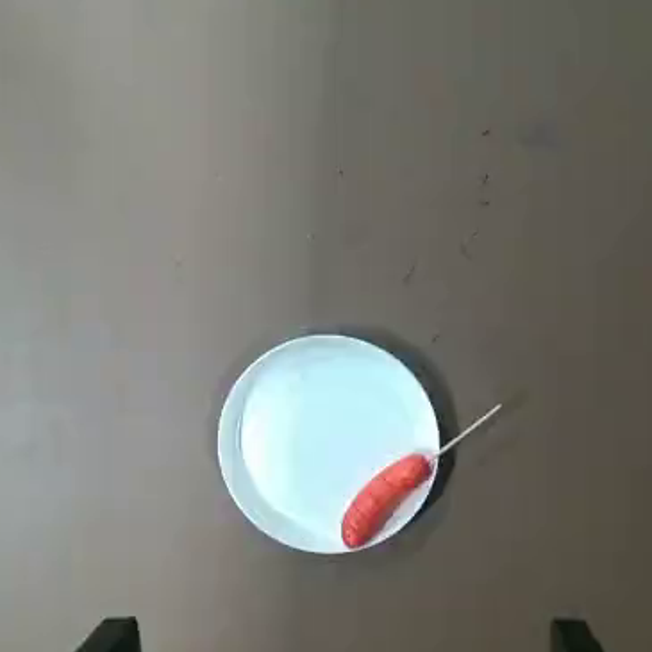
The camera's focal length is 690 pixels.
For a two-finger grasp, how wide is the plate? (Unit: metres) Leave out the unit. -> 0.185
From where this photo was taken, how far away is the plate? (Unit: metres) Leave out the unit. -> 0.587
